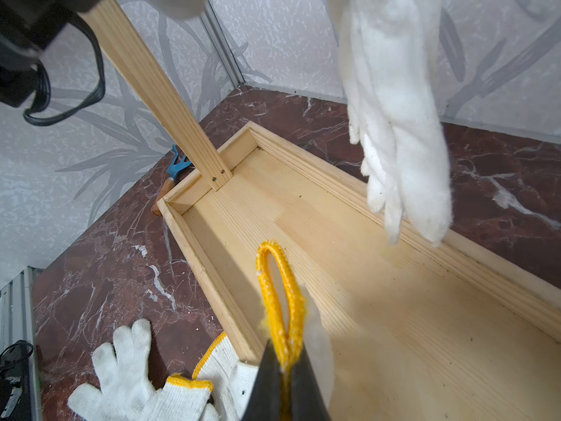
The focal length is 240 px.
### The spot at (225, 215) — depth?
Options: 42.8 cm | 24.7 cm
42.8 cm

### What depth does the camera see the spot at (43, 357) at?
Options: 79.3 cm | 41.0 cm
41.0 cm

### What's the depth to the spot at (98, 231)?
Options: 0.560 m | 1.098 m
0.560 m

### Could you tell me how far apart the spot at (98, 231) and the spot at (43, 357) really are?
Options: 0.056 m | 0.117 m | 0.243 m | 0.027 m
0.243 m

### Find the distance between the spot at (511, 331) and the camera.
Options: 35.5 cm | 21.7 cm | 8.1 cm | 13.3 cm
21.7 cm

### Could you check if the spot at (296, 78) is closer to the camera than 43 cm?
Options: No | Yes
No

